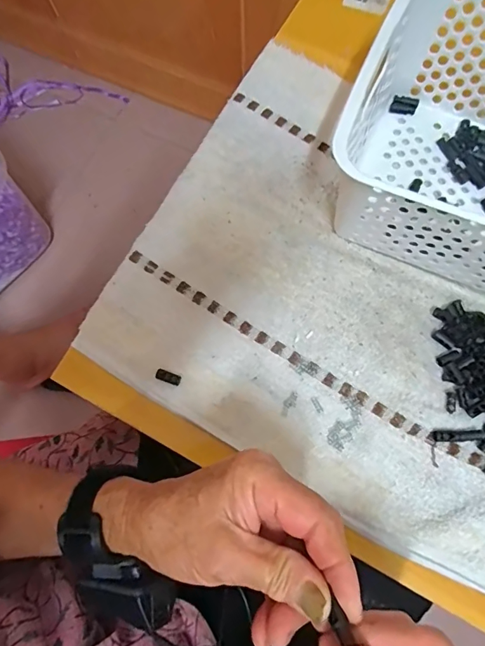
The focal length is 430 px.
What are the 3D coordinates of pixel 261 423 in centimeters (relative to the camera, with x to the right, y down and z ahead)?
(1.6, 8.4, 35.8)

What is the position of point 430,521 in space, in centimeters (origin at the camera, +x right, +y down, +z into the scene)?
(14.6, 15.3, 33.2)

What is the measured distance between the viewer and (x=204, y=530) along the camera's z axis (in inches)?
8.56

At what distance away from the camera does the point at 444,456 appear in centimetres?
34.8

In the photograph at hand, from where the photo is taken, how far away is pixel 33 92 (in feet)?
3.239

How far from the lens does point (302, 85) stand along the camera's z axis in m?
0.447

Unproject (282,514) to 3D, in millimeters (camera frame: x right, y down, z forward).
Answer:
(20, 98, 219)

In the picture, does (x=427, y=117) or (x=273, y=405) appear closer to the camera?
(x=273, y=405)

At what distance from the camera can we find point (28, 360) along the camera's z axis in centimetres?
76.7

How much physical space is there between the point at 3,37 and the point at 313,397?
1252 mm

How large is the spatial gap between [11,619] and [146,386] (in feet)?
0.583

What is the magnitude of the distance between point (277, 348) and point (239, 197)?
0.151 meters

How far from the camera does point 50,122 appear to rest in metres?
0.990

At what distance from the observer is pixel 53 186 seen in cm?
95.1

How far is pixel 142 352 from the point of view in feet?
1.235

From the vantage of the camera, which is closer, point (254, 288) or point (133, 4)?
point (254, 288)

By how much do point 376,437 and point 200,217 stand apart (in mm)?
250

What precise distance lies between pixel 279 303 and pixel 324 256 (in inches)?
2.42

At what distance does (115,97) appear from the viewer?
1018 millimetres

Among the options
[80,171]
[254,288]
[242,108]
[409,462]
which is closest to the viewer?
[409,462]

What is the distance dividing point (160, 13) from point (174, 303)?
1148 millimetres

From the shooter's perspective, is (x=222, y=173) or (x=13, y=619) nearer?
(x=13, y=619)

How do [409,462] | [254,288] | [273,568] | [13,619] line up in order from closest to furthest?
[273,568] → [13,619] → [409,462] → [254,288]
